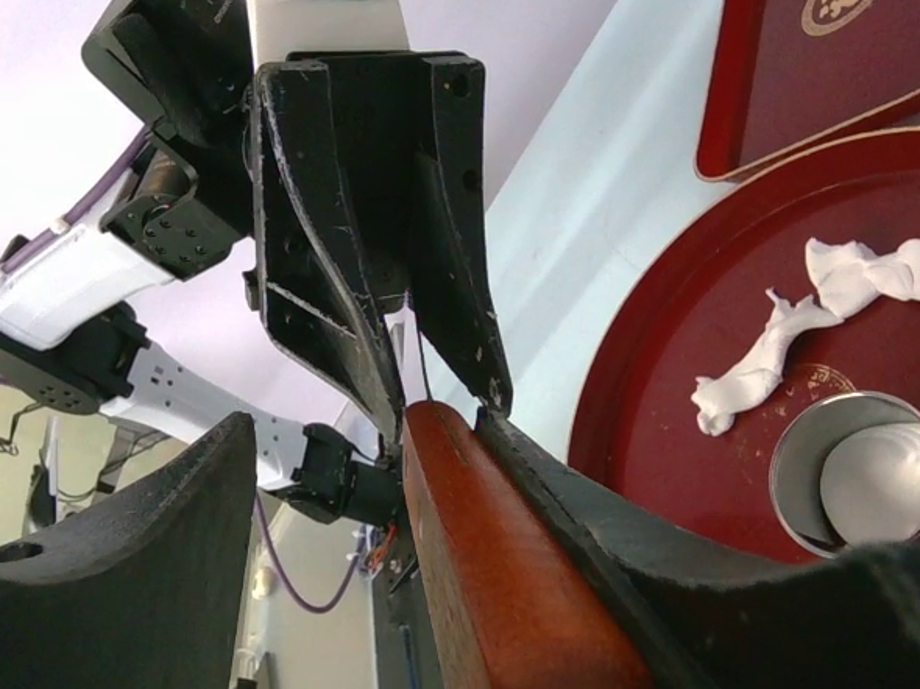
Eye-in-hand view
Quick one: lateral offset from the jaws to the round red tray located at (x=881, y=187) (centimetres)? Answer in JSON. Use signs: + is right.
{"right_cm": 26.5}
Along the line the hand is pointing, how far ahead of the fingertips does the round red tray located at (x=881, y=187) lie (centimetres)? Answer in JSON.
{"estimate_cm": 19.7}
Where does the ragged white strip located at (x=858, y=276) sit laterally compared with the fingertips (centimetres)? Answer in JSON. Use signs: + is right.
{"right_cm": 24.2}
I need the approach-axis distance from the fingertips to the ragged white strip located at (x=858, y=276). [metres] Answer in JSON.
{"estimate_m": 0.150}
